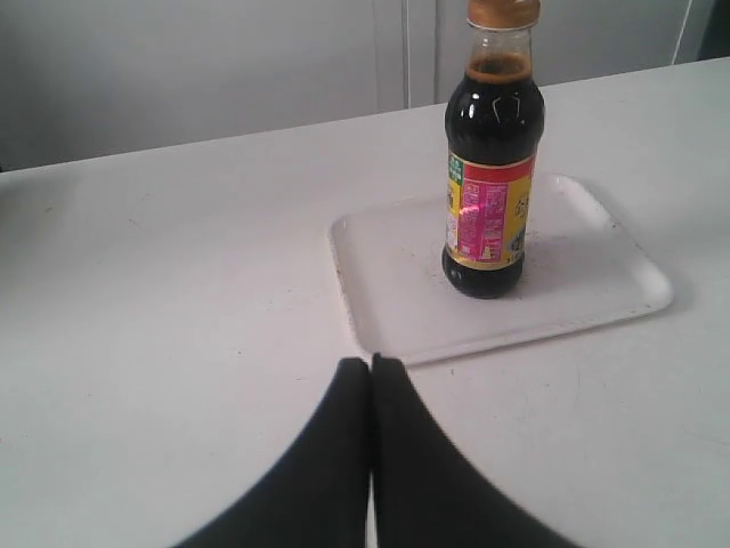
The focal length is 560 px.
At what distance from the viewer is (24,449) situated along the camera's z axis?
38.4 centimetres

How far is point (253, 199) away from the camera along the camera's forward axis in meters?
0.601

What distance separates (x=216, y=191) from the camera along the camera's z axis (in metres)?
0.617

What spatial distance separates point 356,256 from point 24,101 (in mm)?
772

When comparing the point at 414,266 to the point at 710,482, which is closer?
the point at 710,482

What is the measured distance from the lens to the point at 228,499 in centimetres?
34.6

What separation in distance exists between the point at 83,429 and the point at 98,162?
1.270 feet

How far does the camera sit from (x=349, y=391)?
0.099m

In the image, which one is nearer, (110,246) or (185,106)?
(110,246)

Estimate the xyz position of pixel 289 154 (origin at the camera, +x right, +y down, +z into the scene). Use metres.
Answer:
(-0.087, -0.112, 0.665)

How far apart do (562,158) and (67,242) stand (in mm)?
519

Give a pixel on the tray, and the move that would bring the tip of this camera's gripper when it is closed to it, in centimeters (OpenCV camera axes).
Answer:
[593,287], offset (18.7, -0.1, 34.2)

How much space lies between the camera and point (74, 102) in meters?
0.976

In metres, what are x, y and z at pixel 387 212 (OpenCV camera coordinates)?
(0.024, -0.036, 0.558)

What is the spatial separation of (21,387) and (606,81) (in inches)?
28.49

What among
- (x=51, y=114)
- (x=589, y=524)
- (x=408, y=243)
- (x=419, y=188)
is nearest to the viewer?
(x=589, y=524)

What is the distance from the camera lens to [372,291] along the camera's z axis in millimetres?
476

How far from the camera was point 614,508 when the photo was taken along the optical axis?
1.068ft

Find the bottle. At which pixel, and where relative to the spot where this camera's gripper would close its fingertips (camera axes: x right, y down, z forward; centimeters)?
[493,171], offset (8.5, -8.3, 25.4)
